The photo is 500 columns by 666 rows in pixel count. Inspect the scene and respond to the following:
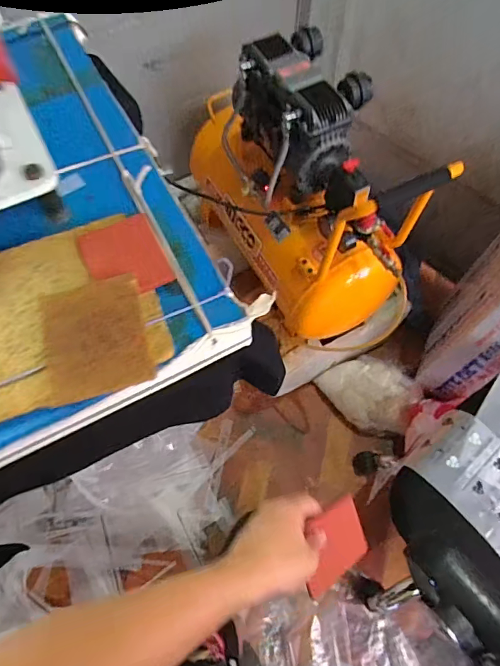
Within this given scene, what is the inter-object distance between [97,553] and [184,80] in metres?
1.420

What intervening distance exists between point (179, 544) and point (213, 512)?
0.129 m

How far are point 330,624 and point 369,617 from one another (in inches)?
4.54

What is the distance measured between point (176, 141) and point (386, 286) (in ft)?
2.751

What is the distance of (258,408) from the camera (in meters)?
1.449

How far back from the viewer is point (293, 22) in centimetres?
126.2

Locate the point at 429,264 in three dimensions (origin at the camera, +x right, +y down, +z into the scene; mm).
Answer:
(665, -253, 1645)

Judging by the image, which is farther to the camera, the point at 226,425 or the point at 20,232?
the point at 226,425

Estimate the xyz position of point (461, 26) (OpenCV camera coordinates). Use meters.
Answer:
(0.508, -0.736, 1.066)

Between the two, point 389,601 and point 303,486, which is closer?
point 389,601

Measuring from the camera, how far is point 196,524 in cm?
130.2

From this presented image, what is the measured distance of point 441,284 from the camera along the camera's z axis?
1.600 meters

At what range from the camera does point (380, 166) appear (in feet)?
4.904

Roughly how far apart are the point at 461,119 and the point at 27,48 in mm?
1072

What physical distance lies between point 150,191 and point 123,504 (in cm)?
104.4

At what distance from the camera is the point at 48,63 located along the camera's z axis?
63.4 centimetres

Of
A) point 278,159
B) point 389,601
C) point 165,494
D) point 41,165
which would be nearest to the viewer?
point 41,165

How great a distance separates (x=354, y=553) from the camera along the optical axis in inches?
49.33

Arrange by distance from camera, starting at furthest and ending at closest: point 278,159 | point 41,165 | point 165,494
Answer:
point 165,494 > point 278,159 > point 41,165

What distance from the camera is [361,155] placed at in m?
1.499

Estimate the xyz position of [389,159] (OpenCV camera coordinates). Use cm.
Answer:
(45.6, -56.7, 145.5)

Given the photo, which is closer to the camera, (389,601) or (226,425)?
(389,601)

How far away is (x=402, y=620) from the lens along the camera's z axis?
121.8 cm
